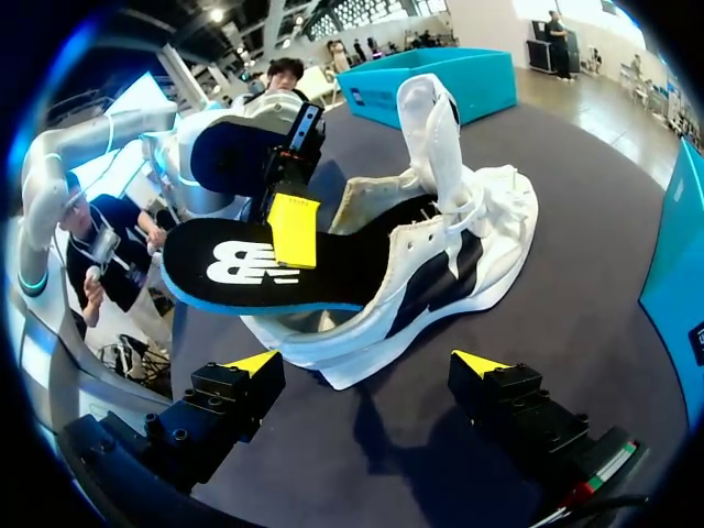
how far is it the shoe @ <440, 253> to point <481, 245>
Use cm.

4.5 cm

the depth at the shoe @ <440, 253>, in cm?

14.2 cm

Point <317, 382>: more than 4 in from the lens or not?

yes

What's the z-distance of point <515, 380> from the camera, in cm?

6.7 cm

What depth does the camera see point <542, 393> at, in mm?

61 mm

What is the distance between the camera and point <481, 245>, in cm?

16.0 cm

